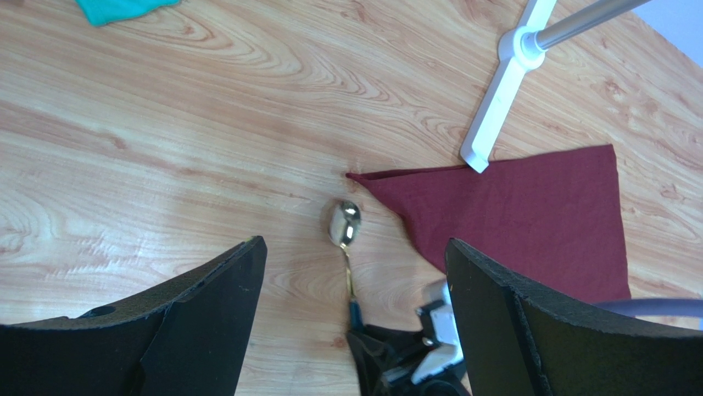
> How far across, left or right, is the spoon from the jaws?
0.5 inches left
> How far is the metal pole from where the picture was taken?
1: 16.3 inches
2: 7.6 inches
1
> Check whether the metal pole lies right of the TCP.
1: Yes
2: No
1
> What forward distance along the tool axis separates the fingertips from the cloth at (533, 210)?
1: 4.7 inches
2: 16.6 inches
3: 2.5 inches
4: 8.8 inches
4
> What lateral offset do the fingertips have to make up to be aligned with the cloth at (533, 210)?
1: 9.5 inches right
2: 9.5 inches left
1
